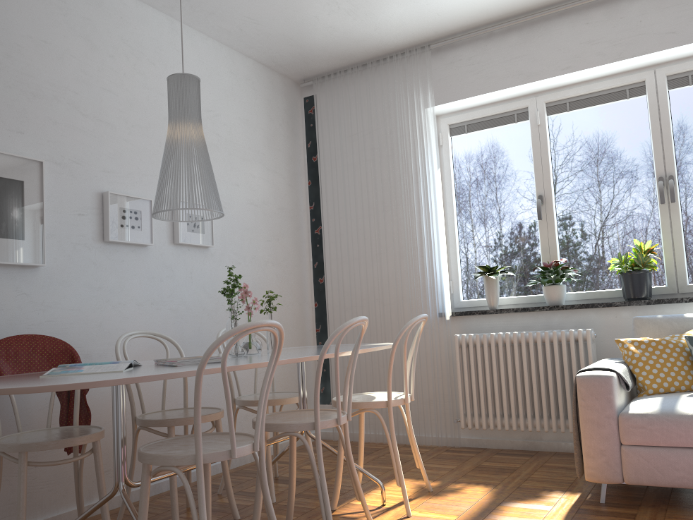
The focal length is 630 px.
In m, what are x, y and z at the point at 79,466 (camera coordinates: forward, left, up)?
(2.70, 1.16, -0.90)

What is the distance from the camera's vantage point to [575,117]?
434 centimetres

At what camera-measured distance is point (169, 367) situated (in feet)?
7.19

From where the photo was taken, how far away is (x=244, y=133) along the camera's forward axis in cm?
454

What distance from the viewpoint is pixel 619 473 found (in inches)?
110

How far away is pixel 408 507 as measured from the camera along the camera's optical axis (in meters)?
2.85

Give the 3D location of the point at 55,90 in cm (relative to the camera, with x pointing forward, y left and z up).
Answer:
(323, 150, 87)

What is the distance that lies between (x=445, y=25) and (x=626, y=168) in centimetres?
156

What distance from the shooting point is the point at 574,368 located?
12.4ft

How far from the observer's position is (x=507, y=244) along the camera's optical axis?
453cm

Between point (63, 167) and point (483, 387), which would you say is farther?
point (483, 387)

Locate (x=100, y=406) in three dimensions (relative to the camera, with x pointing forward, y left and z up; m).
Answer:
(3.26, 1.29, -0.77)

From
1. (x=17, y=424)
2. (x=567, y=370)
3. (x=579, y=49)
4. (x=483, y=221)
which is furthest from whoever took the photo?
(x=483, y=221)

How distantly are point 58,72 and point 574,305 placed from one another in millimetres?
3296

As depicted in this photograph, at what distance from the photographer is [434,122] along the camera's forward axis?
452 cm

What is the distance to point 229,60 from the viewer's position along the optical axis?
448 cm

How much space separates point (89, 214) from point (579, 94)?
128 inches

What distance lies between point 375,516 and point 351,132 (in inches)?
116

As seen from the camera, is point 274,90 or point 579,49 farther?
point 274,90

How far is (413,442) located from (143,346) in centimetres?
160

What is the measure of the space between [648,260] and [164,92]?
315 centimetres

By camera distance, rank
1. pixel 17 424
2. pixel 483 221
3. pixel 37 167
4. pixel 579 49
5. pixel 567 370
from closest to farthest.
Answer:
pixel 17 424 → pixel 37 167 → pixel 567 370 → pixel 579 49 → pixel 483 221
